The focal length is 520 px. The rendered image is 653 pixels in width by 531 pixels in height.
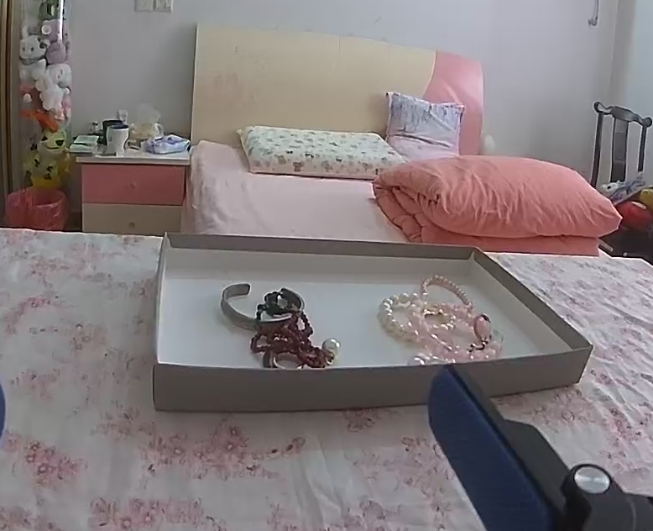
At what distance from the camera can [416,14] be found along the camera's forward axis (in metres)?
2.356

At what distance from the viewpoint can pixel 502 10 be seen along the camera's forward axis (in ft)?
8.114

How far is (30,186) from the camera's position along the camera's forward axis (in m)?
1.958

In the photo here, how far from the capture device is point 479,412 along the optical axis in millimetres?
96

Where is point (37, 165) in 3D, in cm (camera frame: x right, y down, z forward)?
(-121.4, -41.9, 191.2)

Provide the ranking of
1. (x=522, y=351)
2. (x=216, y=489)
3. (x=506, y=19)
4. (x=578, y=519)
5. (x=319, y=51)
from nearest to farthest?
(x=578, y=519), (x=216, y=489), (x=522, y=351), (x=319, y=51), (x=506, y=19)

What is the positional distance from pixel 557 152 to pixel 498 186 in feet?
6.055

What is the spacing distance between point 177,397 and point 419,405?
0.157 metres

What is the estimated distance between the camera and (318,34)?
7.258ft

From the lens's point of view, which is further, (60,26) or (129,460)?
(60,26)

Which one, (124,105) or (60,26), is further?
(124,105)

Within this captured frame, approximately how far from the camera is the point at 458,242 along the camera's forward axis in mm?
1403

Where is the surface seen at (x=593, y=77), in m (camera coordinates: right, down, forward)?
(1.760, -1.120, 2.817)

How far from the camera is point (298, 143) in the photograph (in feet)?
6.825

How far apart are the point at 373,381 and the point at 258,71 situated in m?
2.118

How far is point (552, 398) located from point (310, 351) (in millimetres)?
191

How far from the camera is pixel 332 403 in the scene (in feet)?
1.021

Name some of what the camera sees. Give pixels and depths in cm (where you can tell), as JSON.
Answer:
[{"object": "silver cuff bracelet", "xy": [237, 306]}, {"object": "bed", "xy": [305, 195], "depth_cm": 175.9}, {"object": "shallow grey tray", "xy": [367, 389], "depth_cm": 31.2}, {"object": "pink nightstand", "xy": [132, 187], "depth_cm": 195.6}, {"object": "folded orange quilt", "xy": [498, 195], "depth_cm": 139.7}]
